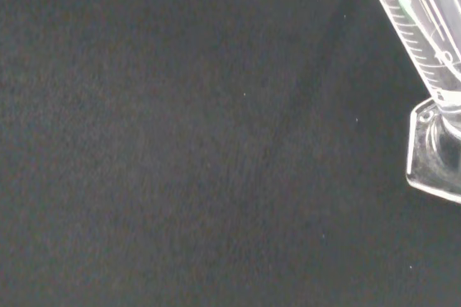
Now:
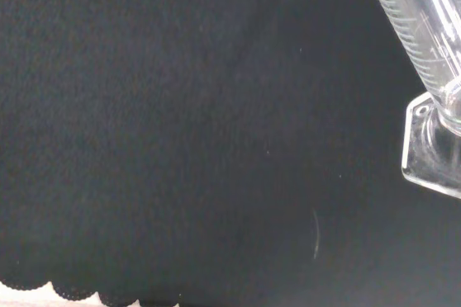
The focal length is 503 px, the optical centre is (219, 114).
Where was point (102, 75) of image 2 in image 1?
[139, 145]
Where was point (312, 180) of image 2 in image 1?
[377, 272]
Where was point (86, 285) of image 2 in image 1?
out of view
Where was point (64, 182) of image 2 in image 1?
[95, 264]
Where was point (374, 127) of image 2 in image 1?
[447, 211]
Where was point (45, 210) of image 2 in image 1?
[72, 295]
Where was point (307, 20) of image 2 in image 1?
[362, 87]
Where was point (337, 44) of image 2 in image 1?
[397, 114]
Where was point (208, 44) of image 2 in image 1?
[253, 112]
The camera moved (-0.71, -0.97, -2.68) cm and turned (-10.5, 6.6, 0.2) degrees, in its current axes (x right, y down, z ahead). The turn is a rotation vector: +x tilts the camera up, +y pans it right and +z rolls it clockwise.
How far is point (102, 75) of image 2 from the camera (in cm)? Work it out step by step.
Same point in image 1: (139, 145)
Lens distortion: small
Corrected for the turn = (139, 145) rotated by (10.5, -6.6, -0.2) degrees = (77, 52)
Shift in x = 77 − 102 = -25 px
Pixels from centre = 77 − 219 = -142 px
Depth = (focal length × move right − pixels from centre × move ahead) / shift = (503 × (-0.71) − (-142) × (-2.68)) / (-25) = (-357.13 − 380.56) / (-25) = -737.69 / (-25) = 29.5 cm
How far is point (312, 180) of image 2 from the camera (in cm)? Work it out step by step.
Same point in image 1: (377, 272)
Lens distortion: small
Corrected for the turn = (377, 272) rotated by (10.5, -6.6, -0.2) degrees = (311, 172)
Shift in y = 172 − 180 = -8 px, too small to triangulate
Depth by eye ≈ 38.7 cm
